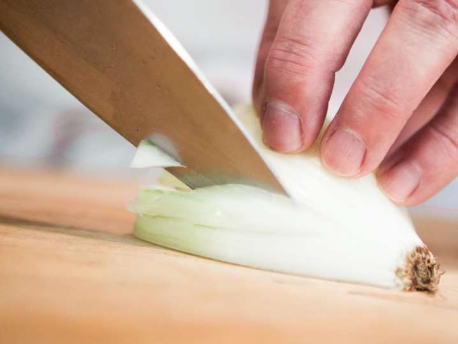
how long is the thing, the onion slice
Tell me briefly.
Around 0.085 m, longest side.
